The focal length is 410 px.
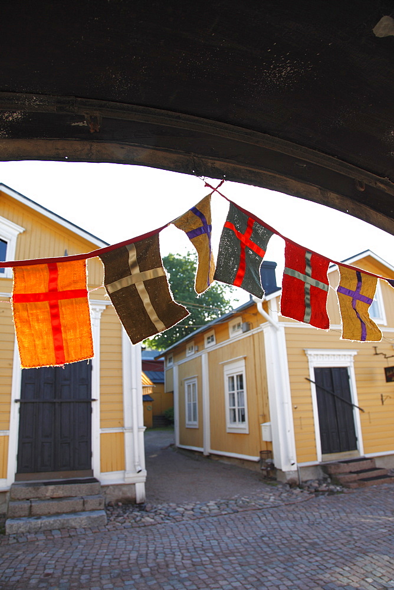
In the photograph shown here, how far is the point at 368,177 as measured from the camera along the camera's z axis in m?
2.33

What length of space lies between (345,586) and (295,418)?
216 inches

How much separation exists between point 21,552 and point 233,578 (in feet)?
9.59

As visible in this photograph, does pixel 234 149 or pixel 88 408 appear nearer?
pixel 234 149

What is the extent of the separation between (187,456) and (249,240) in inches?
484

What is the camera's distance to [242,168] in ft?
7.41

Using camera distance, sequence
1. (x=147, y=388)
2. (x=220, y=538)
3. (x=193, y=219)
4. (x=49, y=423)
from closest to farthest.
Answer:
1. (x=193, y=219)
2. (x=220, y=538)
3. (x=49, y=423)
4. (x=147, y=388)

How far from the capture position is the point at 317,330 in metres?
10.5

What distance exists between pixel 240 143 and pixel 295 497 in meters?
7.97

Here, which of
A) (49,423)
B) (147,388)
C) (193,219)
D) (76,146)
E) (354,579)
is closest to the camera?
(76,146)

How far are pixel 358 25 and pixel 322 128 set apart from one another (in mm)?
524

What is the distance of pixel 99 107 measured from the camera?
5.84 ft

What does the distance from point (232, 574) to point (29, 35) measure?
5256 mm

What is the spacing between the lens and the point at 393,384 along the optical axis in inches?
446

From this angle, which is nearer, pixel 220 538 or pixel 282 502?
pixel 220 538

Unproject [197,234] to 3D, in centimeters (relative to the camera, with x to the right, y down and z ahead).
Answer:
(1, -45, 300)

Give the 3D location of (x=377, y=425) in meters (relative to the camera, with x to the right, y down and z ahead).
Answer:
(4.79, 3.47, 10.79)

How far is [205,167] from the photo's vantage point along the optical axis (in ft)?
7.31

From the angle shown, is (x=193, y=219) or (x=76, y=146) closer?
(x=76, y=146)

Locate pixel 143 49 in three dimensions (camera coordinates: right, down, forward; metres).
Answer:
(-0.21, -0.93, 1.54)

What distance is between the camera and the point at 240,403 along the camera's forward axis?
37.1 feet

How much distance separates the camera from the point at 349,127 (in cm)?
198

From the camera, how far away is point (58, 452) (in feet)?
24.2
